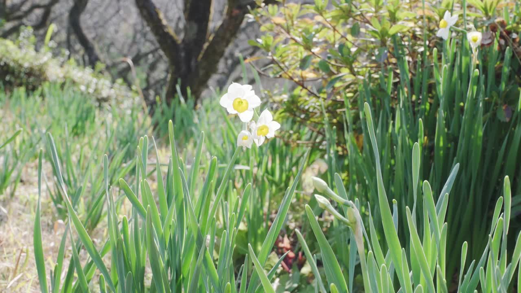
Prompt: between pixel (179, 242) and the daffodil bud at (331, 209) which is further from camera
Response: pixel (179, 242)

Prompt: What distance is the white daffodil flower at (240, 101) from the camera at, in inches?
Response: 25.4

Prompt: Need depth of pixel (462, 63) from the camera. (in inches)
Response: 33.7

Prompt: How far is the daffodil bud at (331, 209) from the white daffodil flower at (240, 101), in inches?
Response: 7.0

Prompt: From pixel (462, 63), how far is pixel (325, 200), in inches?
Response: 16.8

